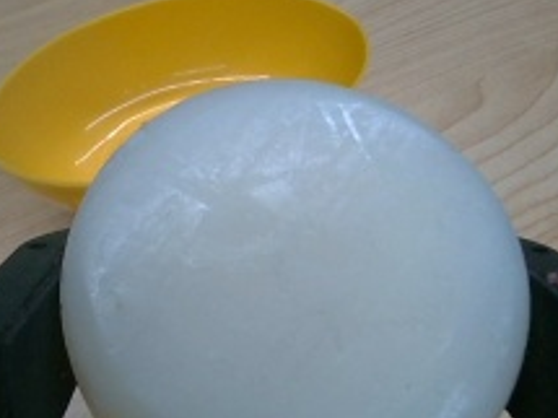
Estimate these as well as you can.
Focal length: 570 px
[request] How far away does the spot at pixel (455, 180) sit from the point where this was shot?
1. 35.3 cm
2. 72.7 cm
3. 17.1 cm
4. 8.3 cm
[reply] 4
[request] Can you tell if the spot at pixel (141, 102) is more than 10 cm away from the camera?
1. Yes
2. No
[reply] 1
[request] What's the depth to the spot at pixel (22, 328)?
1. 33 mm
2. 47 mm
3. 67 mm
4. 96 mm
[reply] 3
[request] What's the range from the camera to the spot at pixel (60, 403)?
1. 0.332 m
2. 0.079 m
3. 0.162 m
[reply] 2
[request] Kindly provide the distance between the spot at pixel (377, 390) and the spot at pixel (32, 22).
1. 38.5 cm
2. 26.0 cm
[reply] 2
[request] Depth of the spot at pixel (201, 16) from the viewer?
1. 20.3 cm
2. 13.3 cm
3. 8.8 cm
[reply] 1
